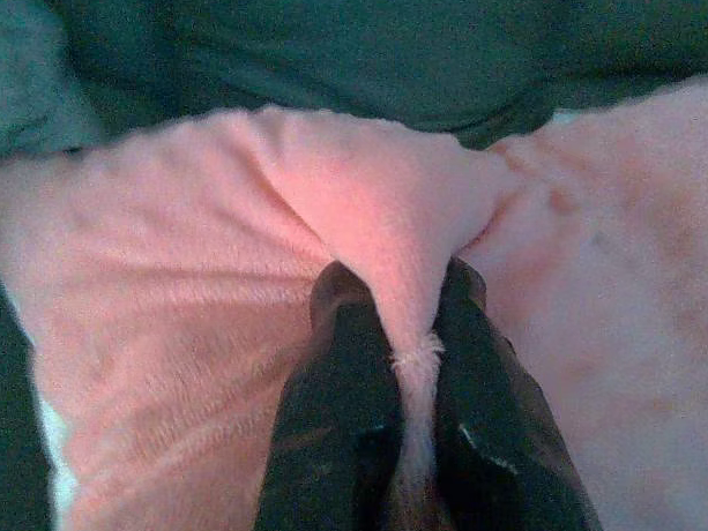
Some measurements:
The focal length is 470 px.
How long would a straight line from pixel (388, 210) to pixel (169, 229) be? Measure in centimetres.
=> ~6.4 cm
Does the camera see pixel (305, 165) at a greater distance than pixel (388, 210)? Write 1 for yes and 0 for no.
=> 1
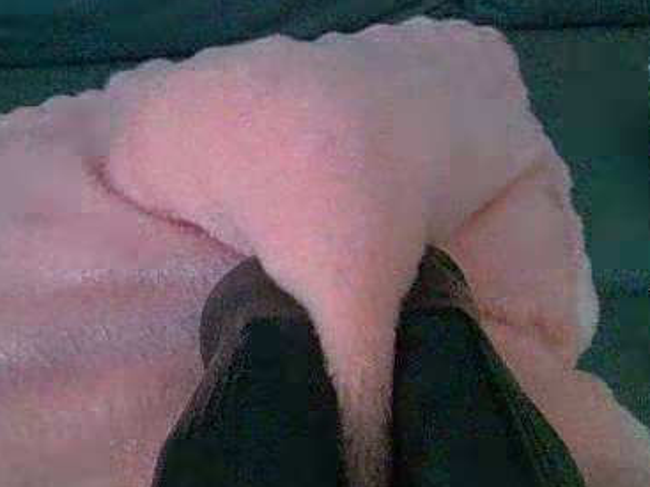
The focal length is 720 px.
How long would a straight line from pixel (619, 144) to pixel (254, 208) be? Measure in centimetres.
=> ~40.2 cm
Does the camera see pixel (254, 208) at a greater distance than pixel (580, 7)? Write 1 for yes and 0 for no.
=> 0
